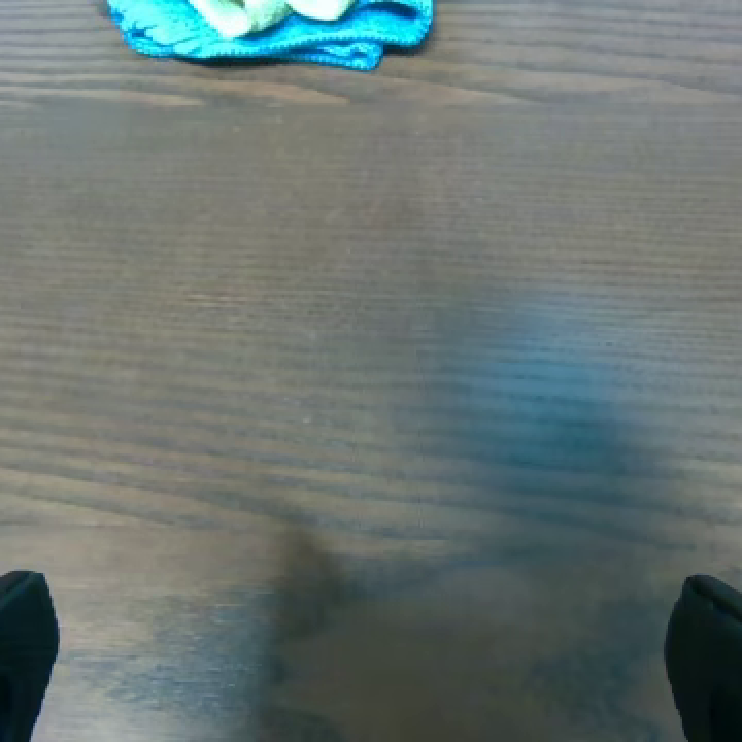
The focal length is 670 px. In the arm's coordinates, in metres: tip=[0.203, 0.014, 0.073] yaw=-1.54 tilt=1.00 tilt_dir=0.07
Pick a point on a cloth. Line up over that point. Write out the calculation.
Cloth: pixel (316, 40)
Going straight down, the gripper lands at: (368, 678)
Offset right in the picture ≈ -0.020 m
Offset up in the picture ≈ 0.238 m
Picture right, in the arm's axes = (cos(yaw), sin(yaw)) = (cos(-1.54), sin(-1.54)) = (0.031, -1.000)
Picture up, in the arm's axes = (-sin(yaw), cos(yaw)) = (1.000, 0.031)
Move = offset right × picture right + offset up × picture up = -0.020 × (0.031, -1.000) + 0.238 × (1.000, 0.031) = (0.237, 0.027) m
New position = tip + move = (0.203, 0.014) + (0.237, 0.027) = (0.440, 0.041) m
Length of the move = √(0.237² + 0.027²) = 0.239 m
Lined up before moving (within 0.02 m)? 0.239 ≥ 0.02, so no
